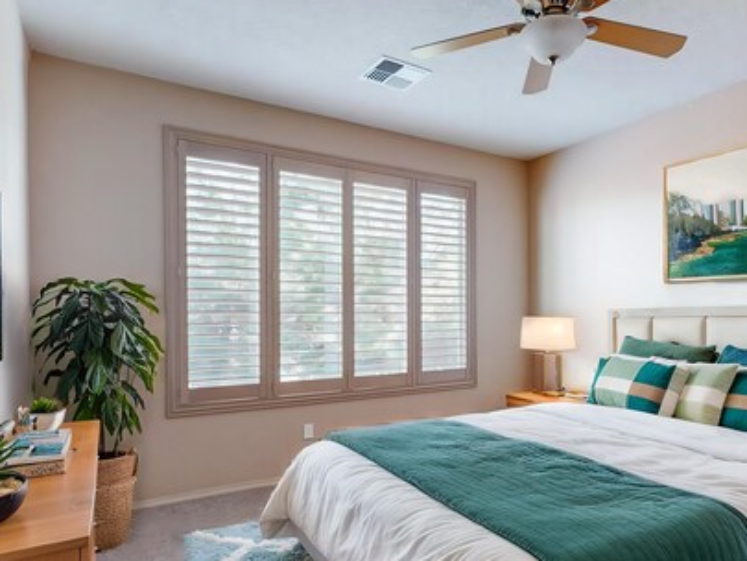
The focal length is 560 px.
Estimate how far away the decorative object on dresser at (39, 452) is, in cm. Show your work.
Edges: (8, 458), (69, 458)
True span ≈ 20.9 cm
Apparent span = 69 - 8 = 61 px
Depth = focal length * true span / apparent span = 560 * 20.9 / 61 = 191.9 cm
